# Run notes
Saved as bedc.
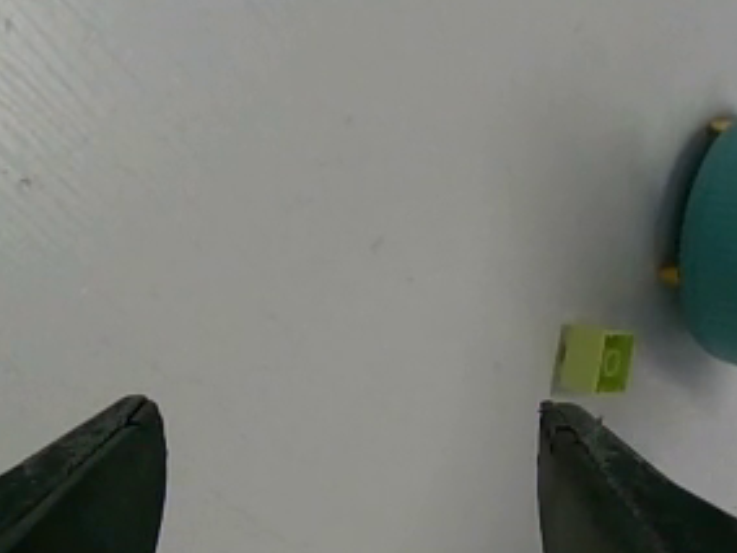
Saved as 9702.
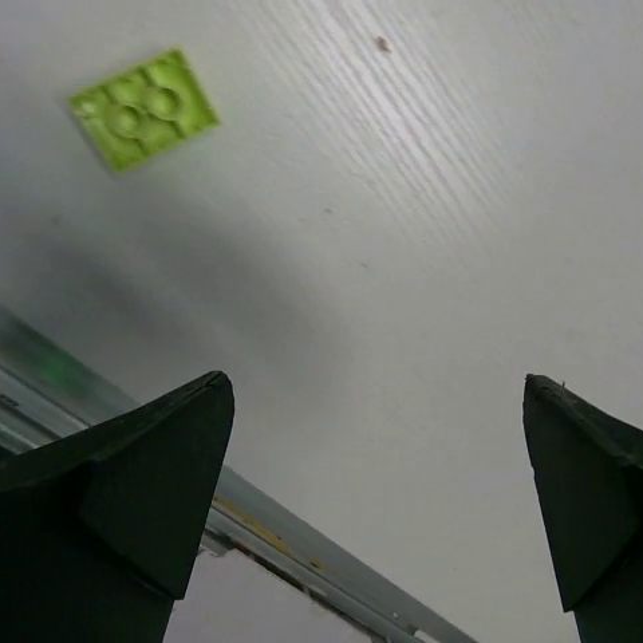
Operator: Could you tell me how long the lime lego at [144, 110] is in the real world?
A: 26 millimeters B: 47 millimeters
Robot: B
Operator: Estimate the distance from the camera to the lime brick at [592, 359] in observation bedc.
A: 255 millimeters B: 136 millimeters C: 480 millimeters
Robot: C
